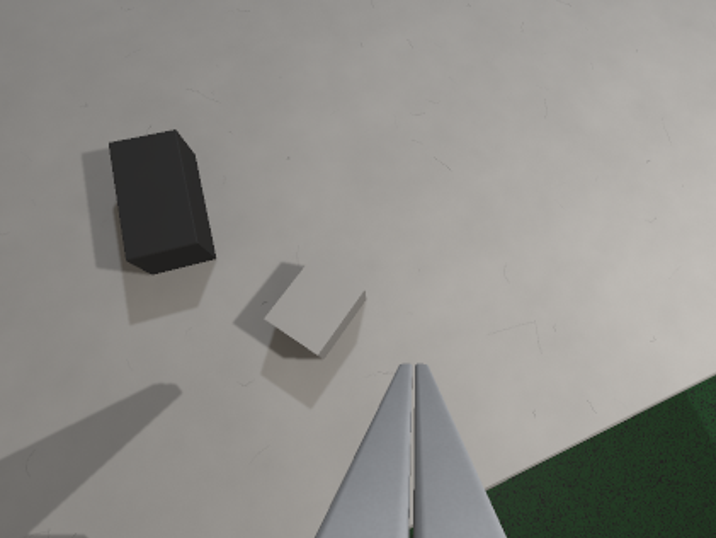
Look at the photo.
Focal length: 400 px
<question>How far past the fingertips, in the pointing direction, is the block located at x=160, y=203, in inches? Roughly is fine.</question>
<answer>Around 5 inches.</answer>
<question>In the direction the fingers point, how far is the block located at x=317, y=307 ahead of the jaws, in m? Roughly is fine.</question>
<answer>Around 0.10 meters.</answer>
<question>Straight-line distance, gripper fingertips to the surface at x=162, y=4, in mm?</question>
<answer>Around 366 millimeters.</answer>
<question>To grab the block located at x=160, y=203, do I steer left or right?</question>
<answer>Left.</answer>
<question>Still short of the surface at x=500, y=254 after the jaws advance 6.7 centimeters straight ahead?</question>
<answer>Yes.</answer>
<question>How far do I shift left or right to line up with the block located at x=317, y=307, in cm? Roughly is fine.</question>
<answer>6 centimeters to the left.</answer>
